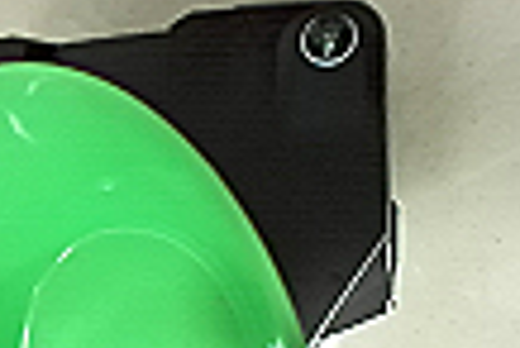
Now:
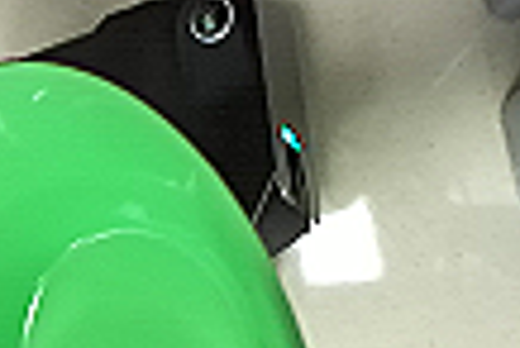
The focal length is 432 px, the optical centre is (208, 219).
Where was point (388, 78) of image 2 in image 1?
[462, 157]
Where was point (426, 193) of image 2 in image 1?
[487, 290]
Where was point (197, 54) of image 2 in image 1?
[303, 75]
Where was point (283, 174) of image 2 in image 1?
[390, 237]
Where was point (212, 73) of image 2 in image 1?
[318, 101]
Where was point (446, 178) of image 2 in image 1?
[510, 279]
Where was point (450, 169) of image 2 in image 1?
[517, 269]
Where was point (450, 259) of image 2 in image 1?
out of view
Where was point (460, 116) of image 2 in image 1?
out of view
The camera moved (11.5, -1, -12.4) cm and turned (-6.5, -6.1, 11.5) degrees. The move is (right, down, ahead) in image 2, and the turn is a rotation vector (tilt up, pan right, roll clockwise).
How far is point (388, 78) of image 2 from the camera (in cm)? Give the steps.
In image 1: (462, 157)
Lens distortion: small
Corrected for the turn = (462, 157) rotated by (6.5, 6.1, -11.5) degrees = (512, 40)
Disparity in x = 512 - 388 = 124 px
Pixels from centre = 512 - 208 = 304 px
Depth = (focal length * move right - pixels from centre * move ahead) / disparity = (432 * 11.5 - 304 * (-12.4)) / 124 = (4968 - (-3769.6)) / 124 = 8737.6 / 124 = 70.5 cm
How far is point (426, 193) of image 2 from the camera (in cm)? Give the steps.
In image 1: (487, 290)
Lens distortion: small
Corrected for the turn = (487, 290) rotated by (6.5, 6.1, -11.5) degrees = (560, 178)
Disparity in x = 560 - 426 = 134 px
Pixels from centre = 560 - 208 = 352 px
Depth = (focal length * move right - pixels from centre * move ahead) / disparity = (432 * 11.5 - 352 * (-12.4)) / 134 = (4968 - (-4364.8)) / 134 = 9332.8 / 134 = 69.6 cm
